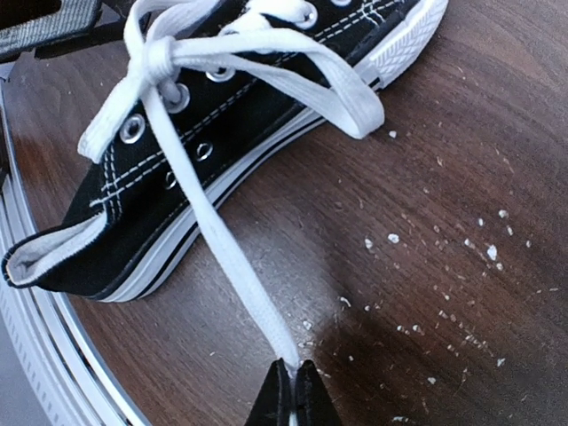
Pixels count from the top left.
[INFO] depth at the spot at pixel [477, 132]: 10.3 cm.
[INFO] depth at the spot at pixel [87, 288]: 10.9 cm.
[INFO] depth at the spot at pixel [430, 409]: 9.3 cm.
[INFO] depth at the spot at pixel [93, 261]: 10.3 cm.
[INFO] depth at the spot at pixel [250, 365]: 12.0 cm.
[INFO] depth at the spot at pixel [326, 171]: 12.2 cm.
